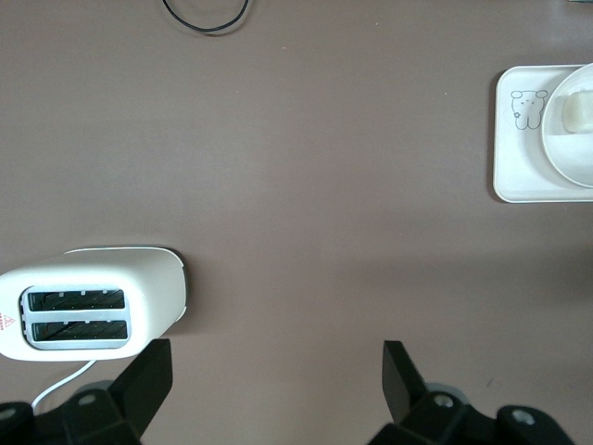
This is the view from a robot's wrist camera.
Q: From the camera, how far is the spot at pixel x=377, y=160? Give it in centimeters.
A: 60.6 cm
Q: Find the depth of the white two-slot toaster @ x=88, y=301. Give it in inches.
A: 19.5 in
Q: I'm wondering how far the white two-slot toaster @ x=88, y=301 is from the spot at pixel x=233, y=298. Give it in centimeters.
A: 22.3 cm
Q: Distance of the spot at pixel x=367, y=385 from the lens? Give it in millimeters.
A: 642 mm
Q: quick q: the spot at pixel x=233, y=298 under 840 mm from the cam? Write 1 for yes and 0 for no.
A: 1
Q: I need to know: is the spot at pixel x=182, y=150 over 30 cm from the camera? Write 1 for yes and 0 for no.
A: 1
